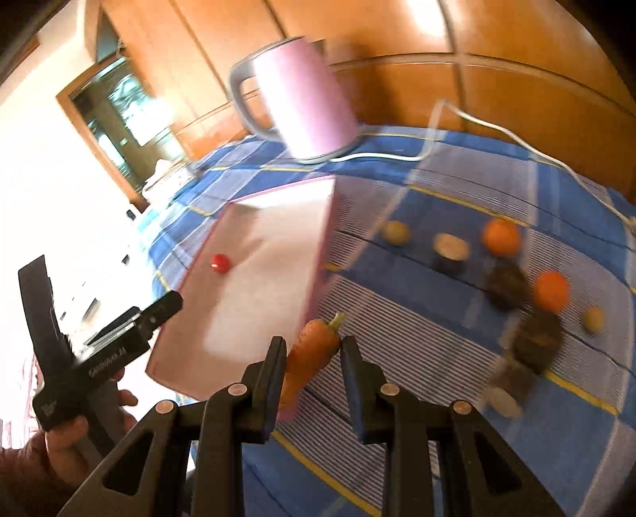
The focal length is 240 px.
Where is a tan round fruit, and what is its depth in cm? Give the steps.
Pixel: (396, 232)
Edge pixels: (383, 226), (410, 240)
Apparent span = √((410 - 383)² + (240 - 226)²) = 30 px
True span ≈ 3.0 cm
Distance = focal length × true span / apparent span = 240 × 3.0 / 30 = 24.0 cm
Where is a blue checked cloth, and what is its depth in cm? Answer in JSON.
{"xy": [436, 338], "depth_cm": 17.1}
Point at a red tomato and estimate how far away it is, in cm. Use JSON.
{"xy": [219, 261], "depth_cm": 29.4}
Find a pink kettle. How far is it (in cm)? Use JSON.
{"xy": [308, 106], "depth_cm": 32.4}
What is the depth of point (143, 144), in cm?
288.4
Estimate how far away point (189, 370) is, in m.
0.228
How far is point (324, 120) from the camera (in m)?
0.343
